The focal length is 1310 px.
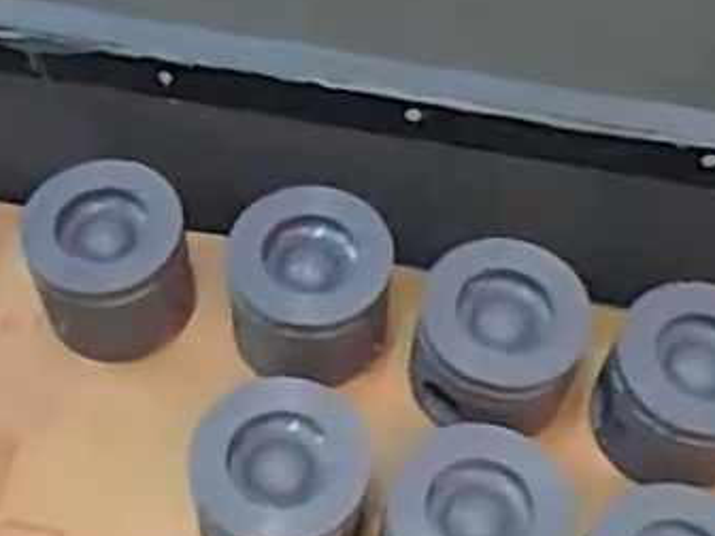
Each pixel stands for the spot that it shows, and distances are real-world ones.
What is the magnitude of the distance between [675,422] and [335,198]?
0.217m

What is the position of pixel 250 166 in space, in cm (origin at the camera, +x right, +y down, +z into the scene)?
(-6.2, -5.8, 75.6)

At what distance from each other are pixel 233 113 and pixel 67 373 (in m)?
0.181

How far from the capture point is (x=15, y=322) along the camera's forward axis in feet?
2.525

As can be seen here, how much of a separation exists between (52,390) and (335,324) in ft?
0.586

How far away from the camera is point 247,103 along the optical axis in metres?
0.715

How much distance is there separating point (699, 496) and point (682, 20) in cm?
137.7

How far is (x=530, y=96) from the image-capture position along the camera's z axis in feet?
2.196

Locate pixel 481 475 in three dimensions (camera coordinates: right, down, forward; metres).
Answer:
(0.062, 0.103, 0.651)

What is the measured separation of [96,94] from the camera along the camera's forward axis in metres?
0.725

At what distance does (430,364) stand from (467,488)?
0.247ft

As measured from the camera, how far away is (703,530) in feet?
2.092

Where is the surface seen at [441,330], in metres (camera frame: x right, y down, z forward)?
(0.044, 0.033, 0.684)

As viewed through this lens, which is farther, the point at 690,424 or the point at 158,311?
the point at 158,311

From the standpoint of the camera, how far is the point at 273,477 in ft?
2.150

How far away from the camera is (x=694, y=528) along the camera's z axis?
2.096 ft

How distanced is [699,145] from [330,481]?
0.825 feet

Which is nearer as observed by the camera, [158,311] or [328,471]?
[328,471]

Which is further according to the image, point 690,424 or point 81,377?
point 81,377

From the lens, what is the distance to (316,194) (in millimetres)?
727

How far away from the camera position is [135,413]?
748 millimetres
